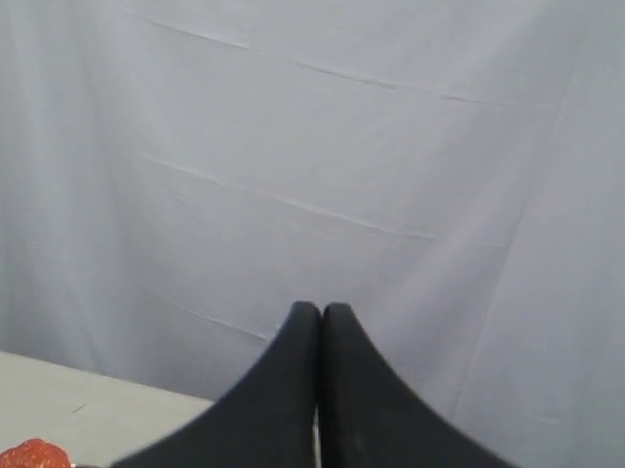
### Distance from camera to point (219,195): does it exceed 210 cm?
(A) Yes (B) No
B

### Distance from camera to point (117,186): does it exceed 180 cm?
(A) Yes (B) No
B

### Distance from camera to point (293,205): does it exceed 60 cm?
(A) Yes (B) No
A

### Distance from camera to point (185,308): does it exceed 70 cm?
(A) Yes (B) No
A

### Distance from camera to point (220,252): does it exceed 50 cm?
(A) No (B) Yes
B

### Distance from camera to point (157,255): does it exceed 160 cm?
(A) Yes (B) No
B

